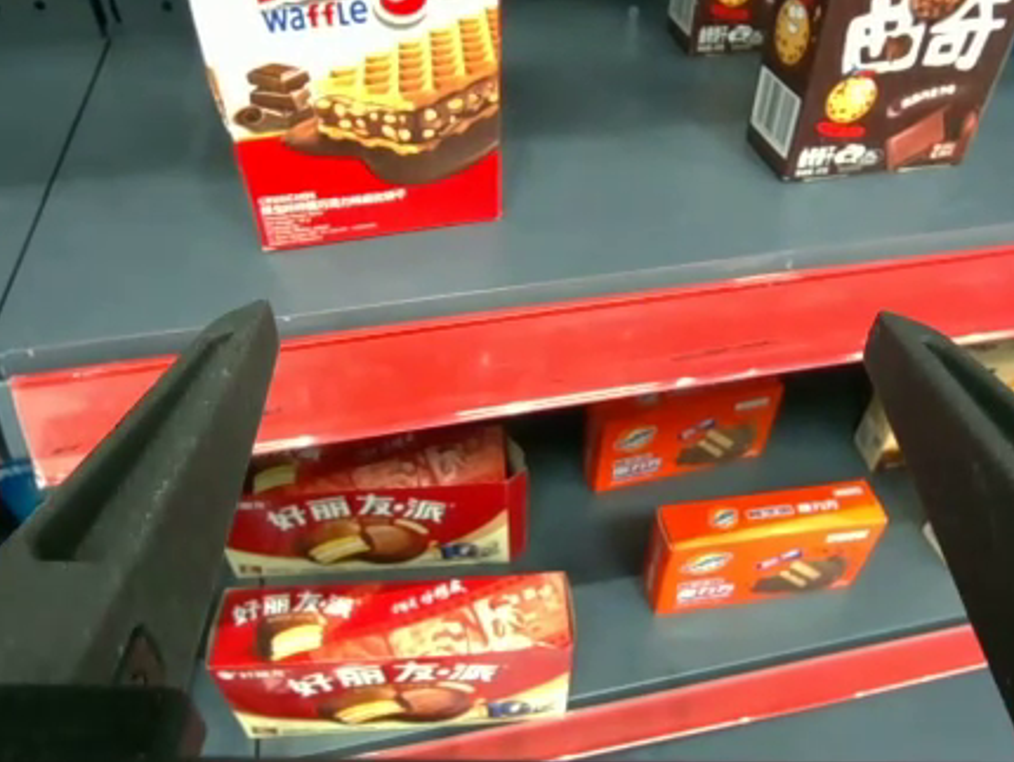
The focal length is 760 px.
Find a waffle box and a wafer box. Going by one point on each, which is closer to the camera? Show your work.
Waffle box: pixel (345, 15), depth ≈ 26.7 cm
Wafer box: pixel (779, 543), depth ≈ 56.8 cm
Comparison: 26.7 < 56.8
Closer to the camera: waffle box
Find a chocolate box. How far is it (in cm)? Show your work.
Location: (899, 1)
Opposite edges: (762, 54), (1008, 54)
Size in pixels = 1008 − 762 = 246 px
Actual size ≈ 9.7 cm
Depth = focal length × actual size ÷ size in pixels = 760 × 9.7 ÷ 246 = 30.0 cm
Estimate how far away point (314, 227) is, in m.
0.307
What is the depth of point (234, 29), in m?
0.261
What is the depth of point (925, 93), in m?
0.314
